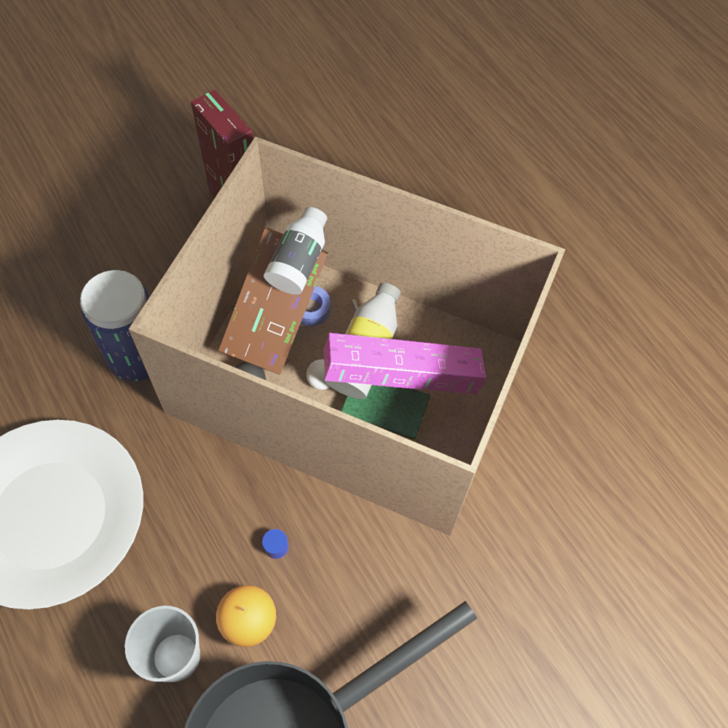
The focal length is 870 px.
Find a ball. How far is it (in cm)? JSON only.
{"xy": [317, 375], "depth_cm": 112.7}
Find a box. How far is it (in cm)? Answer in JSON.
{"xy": [267, 312], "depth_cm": 111.1}
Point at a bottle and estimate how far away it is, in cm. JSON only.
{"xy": [297, 252], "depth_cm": 104.2}
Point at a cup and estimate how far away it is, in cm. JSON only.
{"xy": [163, 645], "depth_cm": 100.2}
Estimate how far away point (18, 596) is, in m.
1.01
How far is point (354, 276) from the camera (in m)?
1.24
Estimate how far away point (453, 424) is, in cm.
114.0
